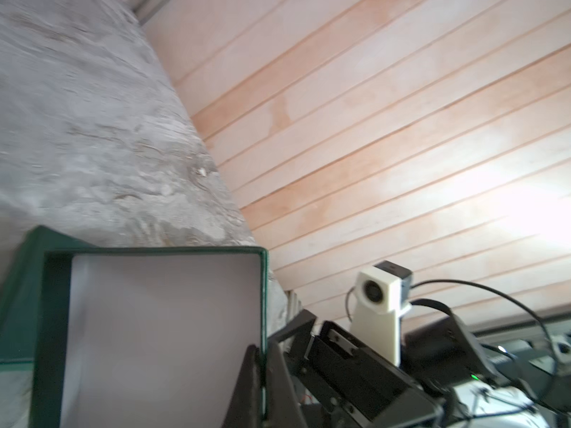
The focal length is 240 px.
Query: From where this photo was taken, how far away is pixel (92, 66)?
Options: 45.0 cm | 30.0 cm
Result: 30.0 cm
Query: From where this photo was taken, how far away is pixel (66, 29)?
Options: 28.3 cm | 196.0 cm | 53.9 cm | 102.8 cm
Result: 28.3 cm
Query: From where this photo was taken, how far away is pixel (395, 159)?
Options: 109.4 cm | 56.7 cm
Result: 56.7 cm
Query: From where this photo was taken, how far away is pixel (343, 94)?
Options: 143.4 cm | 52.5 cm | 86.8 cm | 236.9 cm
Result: 52.5 cm
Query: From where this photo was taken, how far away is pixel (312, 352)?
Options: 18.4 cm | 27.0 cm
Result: 27.0 cm
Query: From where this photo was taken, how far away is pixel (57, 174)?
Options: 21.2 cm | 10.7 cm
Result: 21.2 cm
